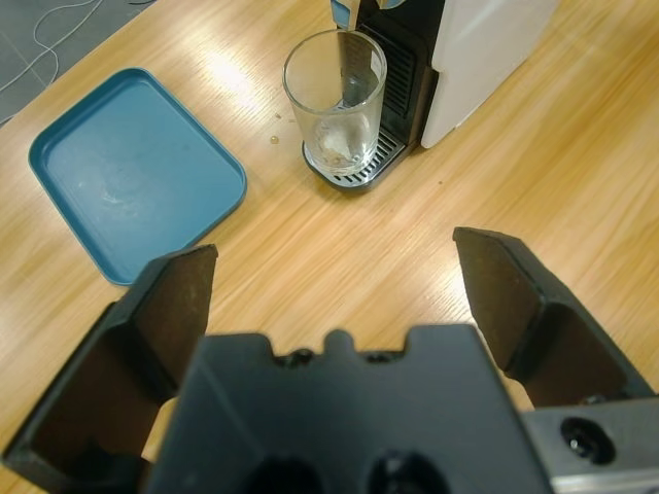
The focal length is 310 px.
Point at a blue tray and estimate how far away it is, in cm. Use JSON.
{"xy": [140, 180], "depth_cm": 32.6}
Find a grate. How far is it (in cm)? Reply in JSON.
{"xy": [389, 146], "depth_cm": 28.7}
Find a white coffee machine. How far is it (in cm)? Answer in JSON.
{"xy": [451, 50], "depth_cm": 19.5}
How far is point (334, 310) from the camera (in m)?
0.280
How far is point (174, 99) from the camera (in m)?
0.339
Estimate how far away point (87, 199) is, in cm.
32.6
